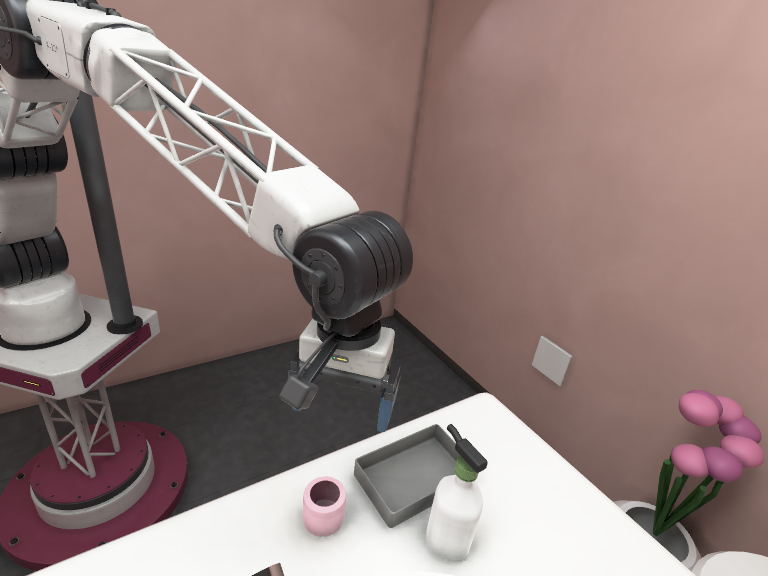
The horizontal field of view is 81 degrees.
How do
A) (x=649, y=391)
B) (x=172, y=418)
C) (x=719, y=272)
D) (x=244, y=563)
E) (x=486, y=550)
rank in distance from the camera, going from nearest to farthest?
(x=244, y=563) < (x=486, y=550) < (x=719, y=272) < (x=649, y=391) < (x=172, y=418)

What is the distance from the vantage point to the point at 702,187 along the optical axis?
1249 mm

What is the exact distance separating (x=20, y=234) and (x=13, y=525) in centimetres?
98.7

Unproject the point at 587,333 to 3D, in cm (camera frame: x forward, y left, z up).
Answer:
(164.0, -73.7, -16.5)

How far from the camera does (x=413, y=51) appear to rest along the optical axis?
206.1 cm

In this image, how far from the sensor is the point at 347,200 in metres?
0.468

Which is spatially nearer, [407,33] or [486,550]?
[486,550]

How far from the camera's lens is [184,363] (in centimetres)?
216.5

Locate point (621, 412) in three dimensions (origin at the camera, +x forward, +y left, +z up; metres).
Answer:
(1.581, -0.829, -0.435)

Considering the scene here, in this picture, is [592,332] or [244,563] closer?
[244,563]

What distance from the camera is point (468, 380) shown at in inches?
89.23

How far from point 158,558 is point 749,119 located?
5.038 ft

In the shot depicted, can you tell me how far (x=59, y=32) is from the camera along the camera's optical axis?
561 mm

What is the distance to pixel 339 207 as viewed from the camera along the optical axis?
45.6 centimetres

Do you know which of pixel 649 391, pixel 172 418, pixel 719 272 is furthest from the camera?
pixel 172 418

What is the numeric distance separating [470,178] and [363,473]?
1571mm

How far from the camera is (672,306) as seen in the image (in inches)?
54.05

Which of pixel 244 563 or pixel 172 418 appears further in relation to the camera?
pixel 172 418

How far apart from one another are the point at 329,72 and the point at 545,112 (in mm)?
897

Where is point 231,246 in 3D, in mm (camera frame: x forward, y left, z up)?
(2022, 681, 185)

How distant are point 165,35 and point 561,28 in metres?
1.340

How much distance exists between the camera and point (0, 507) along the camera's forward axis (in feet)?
4.731

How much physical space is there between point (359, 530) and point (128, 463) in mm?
1197
